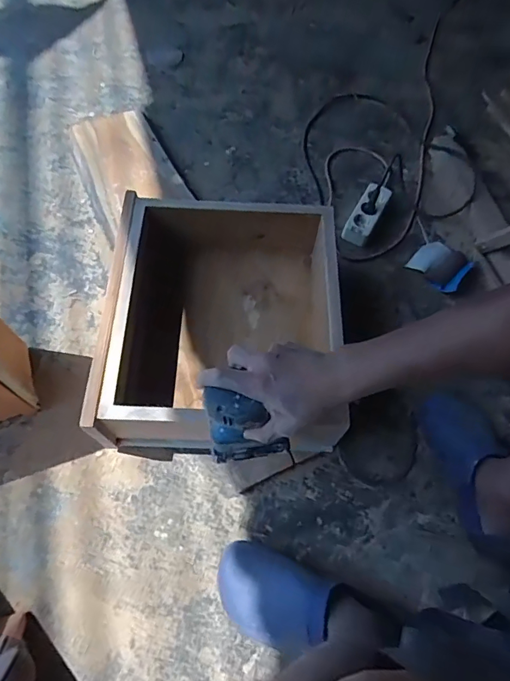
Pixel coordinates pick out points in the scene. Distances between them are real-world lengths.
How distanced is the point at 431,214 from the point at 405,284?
208 mm

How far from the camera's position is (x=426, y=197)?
96.7 cm

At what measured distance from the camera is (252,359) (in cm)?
47.9

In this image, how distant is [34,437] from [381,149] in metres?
0.976

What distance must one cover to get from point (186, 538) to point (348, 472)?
276 mm

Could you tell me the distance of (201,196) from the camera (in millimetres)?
967

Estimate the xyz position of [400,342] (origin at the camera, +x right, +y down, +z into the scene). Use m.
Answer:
(0.148, 0.002, 0.441)

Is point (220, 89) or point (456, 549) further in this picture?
point (220, 89)

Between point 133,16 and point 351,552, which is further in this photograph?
point 133,16

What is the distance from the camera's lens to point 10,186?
0.947 metres

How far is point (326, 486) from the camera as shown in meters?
0.700

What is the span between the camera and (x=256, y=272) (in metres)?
0.823

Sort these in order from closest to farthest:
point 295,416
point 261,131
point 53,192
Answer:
point 295,416 → point 53,192 → point 261,131

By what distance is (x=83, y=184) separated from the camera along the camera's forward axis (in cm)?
96.3

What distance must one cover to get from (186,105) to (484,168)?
0.754 m

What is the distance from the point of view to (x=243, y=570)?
0.603 metres

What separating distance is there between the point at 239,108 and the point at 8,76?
1.978 feet

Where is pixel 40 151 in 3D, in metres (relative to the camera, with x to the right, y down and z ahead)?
(-0.493, -0.433, 0.999)

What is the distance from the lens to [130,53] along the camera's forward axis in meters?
1.176

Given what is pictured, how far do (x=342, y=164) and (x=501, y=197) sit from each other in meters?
0.387

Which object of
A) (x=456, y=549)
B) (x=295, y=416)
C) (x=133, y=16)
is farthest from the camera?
(x=133, y=16)

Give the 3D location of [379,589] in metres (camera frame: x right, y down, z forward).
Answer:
(0.181, 0.362, 0.635)
